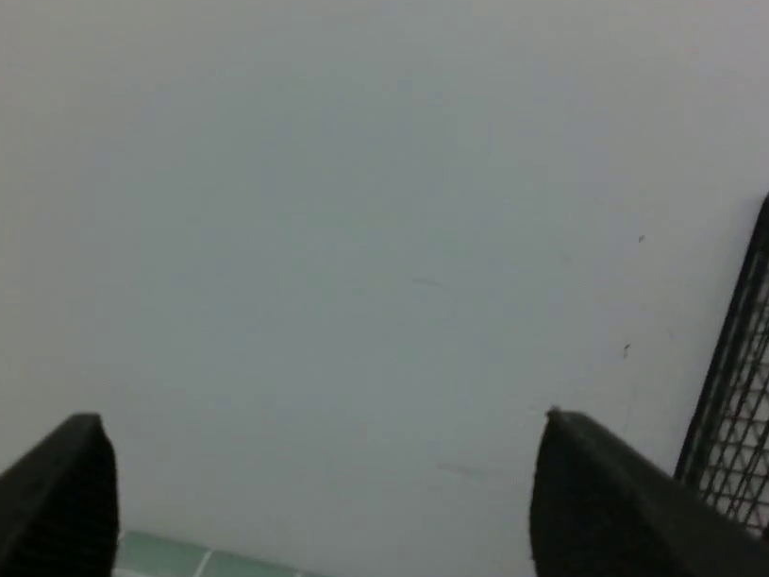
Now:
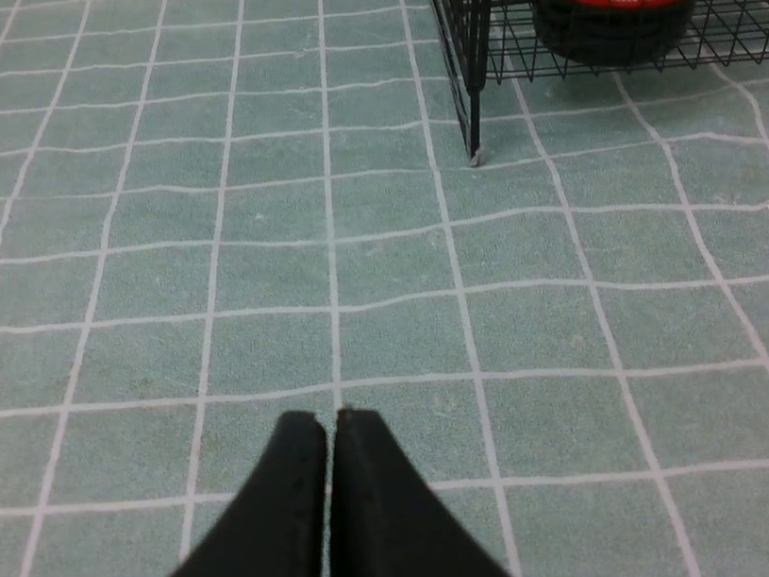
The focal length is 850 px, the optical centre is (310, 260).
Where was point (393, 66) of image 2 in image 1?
out of view
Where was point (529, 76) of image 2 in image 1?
out of view
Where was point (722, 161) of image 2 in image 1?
out of view
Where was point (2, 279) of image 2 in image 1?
out of view
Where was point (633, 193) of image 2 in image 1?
out of view
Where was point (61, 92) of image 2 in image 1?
out of view
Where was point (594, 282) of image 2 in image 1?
out of view
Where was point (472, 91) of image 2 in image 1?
out of view
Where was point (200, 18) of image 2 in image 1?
out of view
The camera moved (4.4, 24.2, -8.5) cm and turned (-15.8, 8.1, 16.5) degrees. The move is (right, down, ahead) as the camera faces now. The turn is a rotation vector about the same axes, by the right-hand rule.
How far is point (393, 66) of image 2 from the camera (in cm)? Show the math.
Same point in image 1: out of view, so can't triangulate
Depth ≈ 44.0 cm
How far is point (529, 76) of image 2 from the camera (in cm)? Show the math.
Same point in image 1: out of view, so can't triangulate
Depth ≈ 41.8 cm
